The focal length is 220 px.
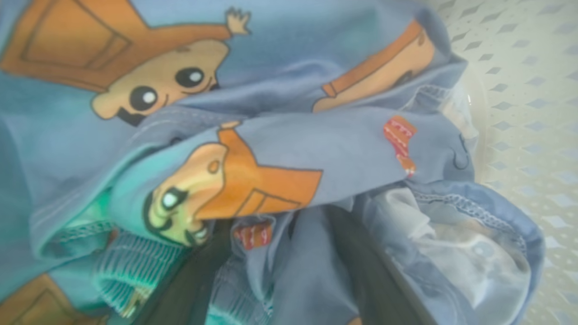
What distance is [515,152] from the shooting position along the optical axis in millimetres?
96

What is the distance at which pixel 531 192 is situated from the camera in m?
0.10

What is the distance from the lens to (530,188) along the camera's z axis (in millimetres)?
96

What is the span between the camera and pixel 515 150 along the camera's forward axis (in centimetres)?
9.6

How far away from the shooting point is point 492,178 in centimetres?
10.7

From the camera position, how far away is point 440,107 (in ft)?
0.32

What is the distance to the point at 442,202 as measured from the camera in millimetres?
97

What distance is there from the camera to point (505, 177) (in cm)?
10.3

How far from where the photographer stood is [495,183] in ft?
0.35
